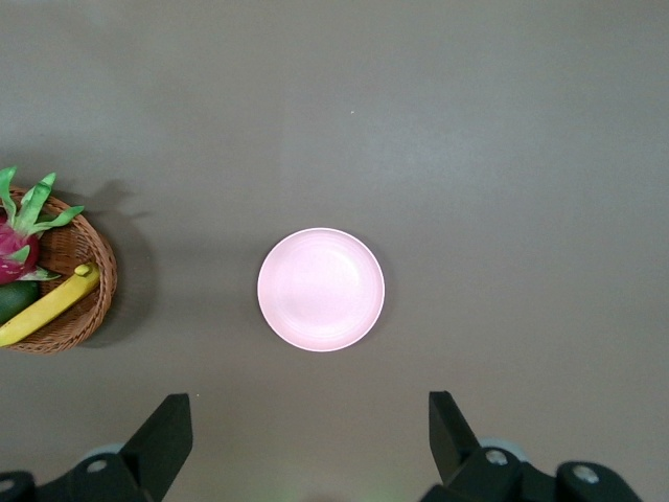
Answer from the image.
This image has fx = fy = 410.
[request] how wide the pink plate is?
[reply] 0.196 m
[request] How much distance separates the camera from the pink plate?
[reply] 0.644 m
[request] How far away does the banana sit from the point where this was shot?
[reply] 0.596 m
